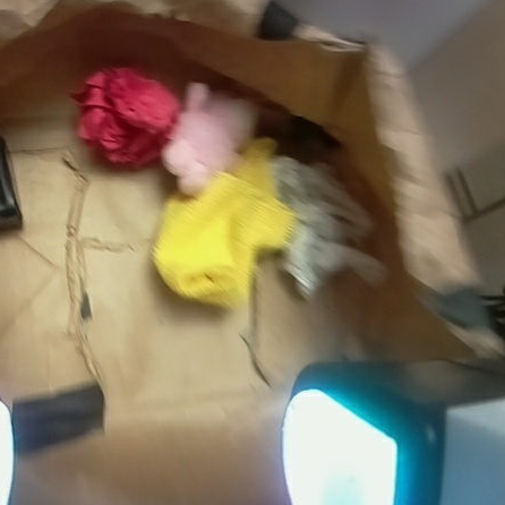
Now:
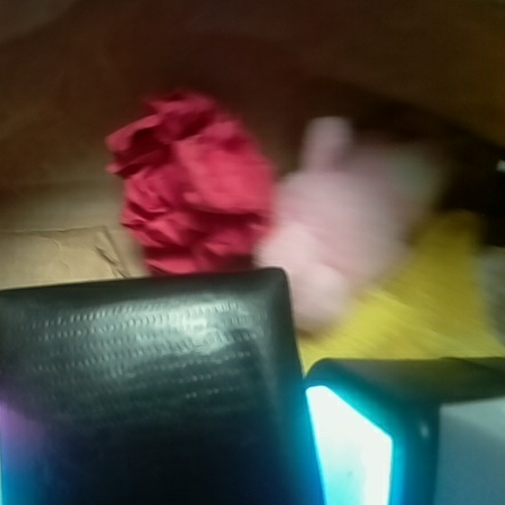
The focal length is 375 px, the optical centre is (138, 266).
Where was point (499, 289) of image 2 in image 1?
[282, 178]
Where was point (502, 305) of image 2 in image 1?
[282, 186]
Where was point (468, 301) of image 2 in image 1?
[265, 185]
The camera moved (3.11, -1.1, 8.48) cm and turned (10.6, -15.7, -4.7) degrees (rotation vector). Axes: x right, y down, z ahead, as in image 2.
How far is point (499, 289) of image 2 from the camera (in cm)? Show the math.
Same point in image 1: (282, 178)
Lens distortion: too large to triangulate
Estimated depth ~ 10.3 cm
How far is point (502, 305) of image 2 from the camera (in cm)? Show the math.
Same point in image 1: (282, 186)
Lens distortion: too large to triangulate
Estimated depth ~ 10.3 cm
